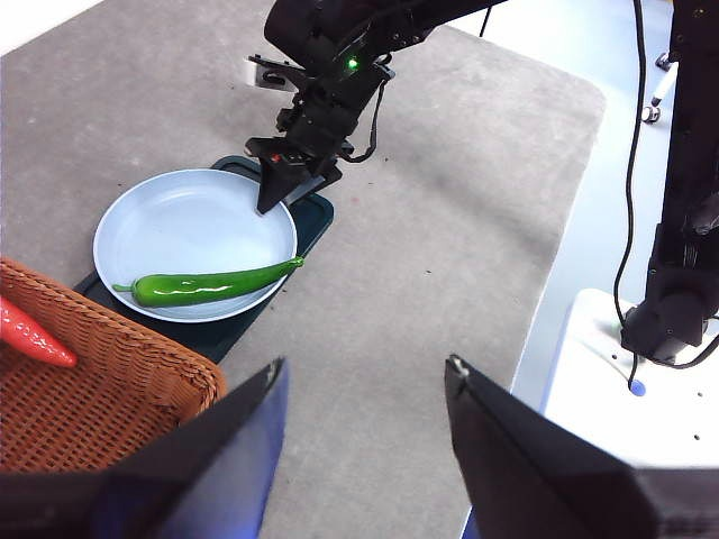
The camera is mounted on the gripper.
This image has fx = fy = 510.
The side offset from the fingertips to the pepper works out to 15.8 cm to the left.
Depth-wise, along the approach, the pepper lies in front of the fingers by 35.6 cm.
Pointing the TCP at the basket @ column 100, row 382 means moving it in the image down.
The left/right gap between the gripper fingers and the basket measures 23.4 cm to the left.
